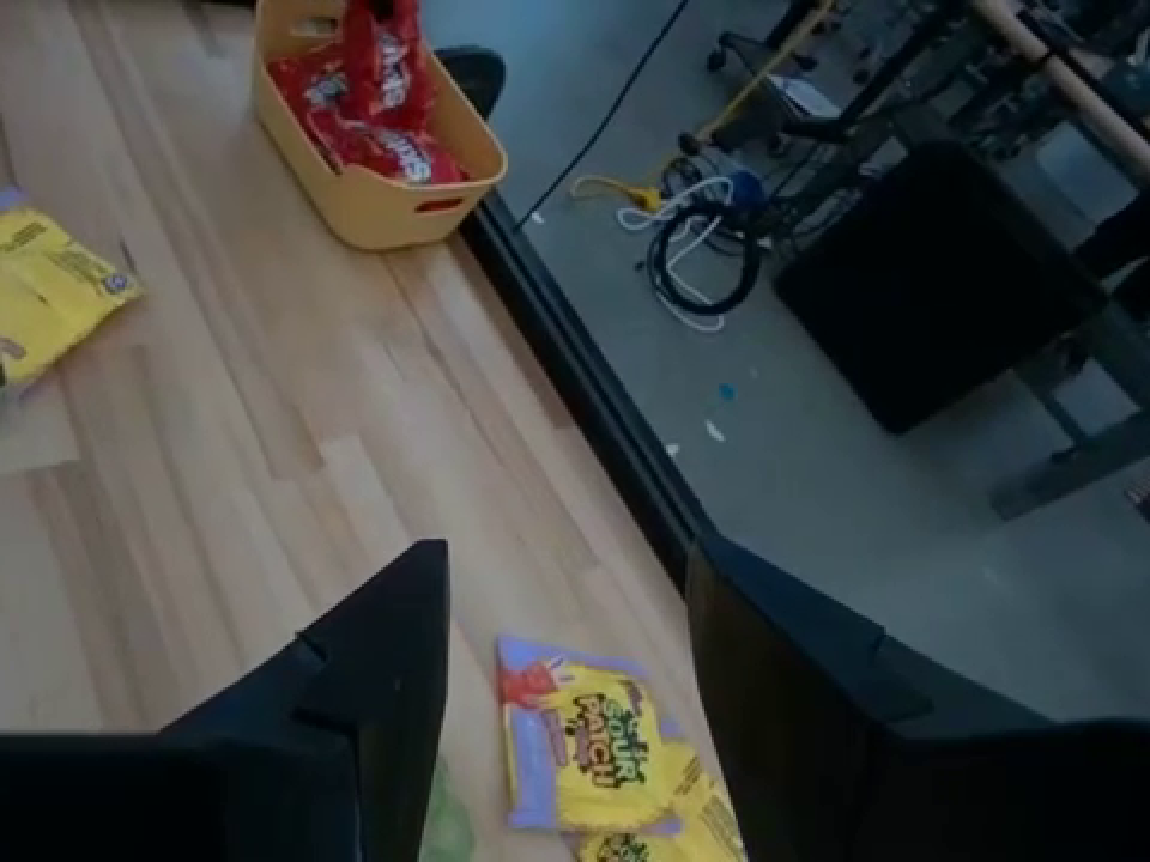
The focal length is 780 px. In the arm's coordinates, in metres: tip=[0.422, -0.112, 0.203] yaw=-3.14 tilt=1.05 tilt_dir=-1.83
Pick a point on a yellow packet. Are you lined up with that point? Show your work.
Yellow packet: at (595, 738)
Where the gripper would land if lowered vertically: (253, 823)
Offset right in the picture ≈ 0.137 m
Offset up in the picture ≈ 0.042 m
Picture right, in the arm's axes = (cos(yaw), sin(yaw)) = (cos(-3.14), sin(-3.14)) = (-1.000, -0.002)
Picture up, in the arm's axes = (-sin(yaw), cos(yaw)) = (0.002, -1.000)
Move = offset right × picture right + offset up × picture up = 0.137 × (-1.000, -0.002) + 0.042 × (0.002, -1.000) = (-0.137, -0.042) m
Goal = tip + move = (0.422, -0.112) + (-0.137, -0.042) = (0.285, -0.154) m
Length of the move = √((-0.137)² + (-0.042)²) = 0.143 m
Lined up (within 0.02 m)? 0.143 ≥ 0.02, so no
